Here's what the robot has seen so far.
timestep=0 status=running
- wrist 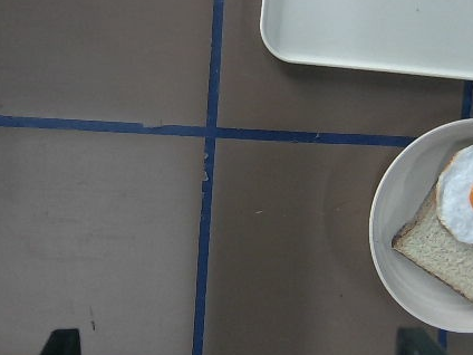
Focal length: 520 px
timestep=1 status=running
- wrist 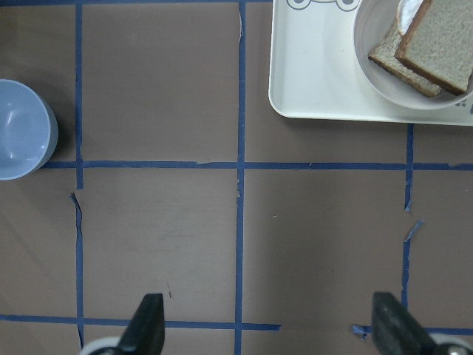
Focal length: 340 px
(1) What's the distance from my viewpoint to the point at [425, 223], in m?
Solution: 0.479 meters
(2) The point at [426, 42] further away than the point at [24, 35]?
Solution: no
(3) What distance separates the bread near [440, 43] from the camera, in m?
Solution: 0.438 meters
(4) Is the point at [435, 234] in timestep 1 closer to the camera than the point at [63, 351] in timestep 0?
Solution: no
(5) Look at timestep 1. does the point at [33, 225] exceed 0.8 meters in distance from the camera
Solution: no
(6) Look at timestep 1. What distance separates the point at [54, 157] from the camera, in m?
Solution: 0.512 meters
